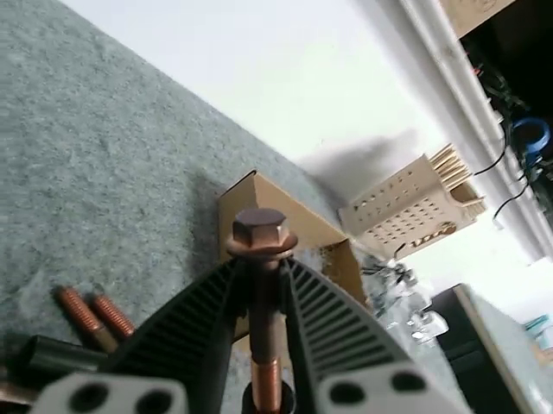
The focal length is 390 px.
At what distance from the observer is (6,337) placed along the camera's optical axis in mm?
169

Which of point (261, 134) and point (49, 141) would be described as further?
point (261, 134)

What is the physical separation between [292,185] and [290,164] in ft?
0.181

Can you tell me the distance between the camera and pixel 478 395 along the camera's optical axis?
1.124 m

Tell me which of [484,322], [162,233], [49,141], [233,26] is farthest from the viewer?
[484,322]

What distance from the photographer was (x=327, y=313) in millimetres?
96

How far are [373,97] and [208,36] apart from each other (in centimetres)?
24.3

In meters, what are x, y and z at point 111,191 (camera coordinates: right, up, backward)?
(-0.113, 0.011, -0.266)

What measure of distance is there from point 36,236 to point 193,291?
0.474 feet

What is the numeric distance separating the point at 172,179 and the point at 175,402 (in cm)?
27.5

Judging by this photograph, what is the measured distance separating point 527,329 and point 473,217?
1.462m

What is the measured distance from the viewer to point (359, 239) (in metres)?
0.594

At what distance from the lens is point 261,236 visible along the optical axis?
11.2 cm

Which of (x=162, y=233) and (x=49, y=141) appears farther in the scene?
(x=162, y=233)

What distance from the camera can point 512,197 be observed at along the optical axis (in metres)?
0.794

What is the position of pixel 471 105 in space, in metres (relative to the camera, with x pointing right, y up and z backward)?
(0.281, 0.147, -0.564)

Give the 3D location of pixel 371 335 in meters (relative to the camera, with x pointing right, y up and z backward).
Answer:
(0.021, -0.029, -0.088)

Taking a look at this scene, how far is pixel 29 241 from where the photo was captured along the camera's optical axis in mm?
202

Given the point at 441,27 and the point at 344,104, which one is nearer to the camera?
the point at 441,27

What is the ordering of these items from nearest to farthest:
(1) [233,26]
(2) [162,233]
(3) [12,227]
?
(3) [12,227] → (2) [162,233] → (1) [233,26]

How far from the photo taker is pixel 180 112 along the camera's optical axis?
0.402 m

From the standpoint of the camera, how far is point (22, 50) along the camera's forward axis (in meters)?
0.275

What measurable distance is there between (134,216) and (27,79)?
0.117 metres
